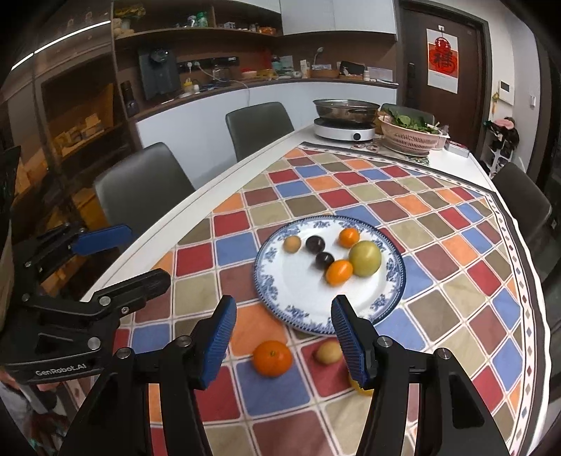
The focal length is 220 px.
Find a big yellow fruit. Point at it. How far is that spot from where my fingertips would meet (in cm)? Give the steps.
Where the fingertips would meet: at (285, 301), depth ≈ 12.9 cm
Big yellow fruit: at (365, 255), depth ≈ 26.9 cm
Forward = object depth - fingertip depth = 26.9 - 12.9 = 14.0 cm
Right of the fingertips ≈ 10.5 cm
Down from the fingertips ≈ -1.9 cm
Total distance = sqrt(forward^2 + right^2 + down^2) = sqrt(14.0^2 + 10.5^2 + (-1.9)^2) = 17.6 cm
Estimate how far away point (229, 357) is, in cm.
22.2
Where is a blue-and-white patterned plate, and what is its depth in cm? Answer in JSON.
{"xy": [291, 285], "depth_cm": 28.7}
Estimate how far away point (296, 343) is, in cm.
23.1
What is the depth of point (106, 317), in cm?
7.8
